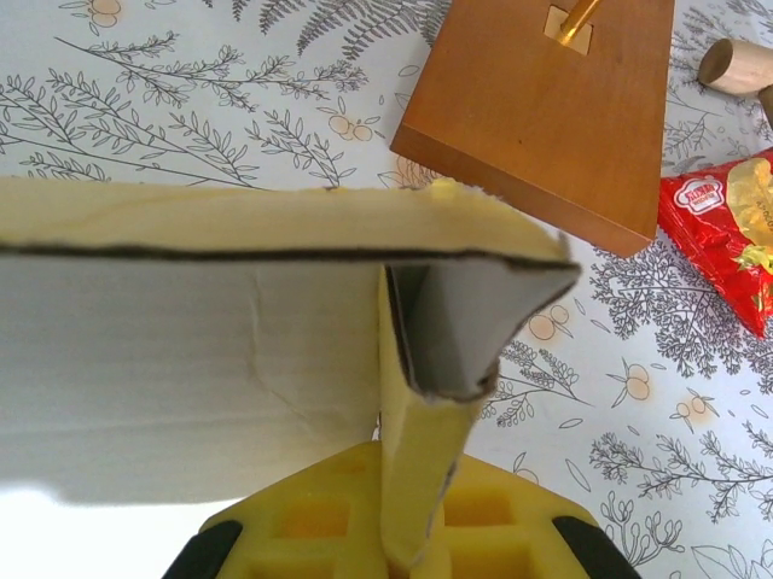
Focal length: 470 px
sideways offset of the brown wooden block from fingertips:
Right 71 millimetres.
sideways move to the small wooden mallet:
Right 196 millimetres.
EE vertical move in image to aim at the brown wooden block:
Up.
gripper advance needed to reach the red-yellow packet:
138 millimetres.
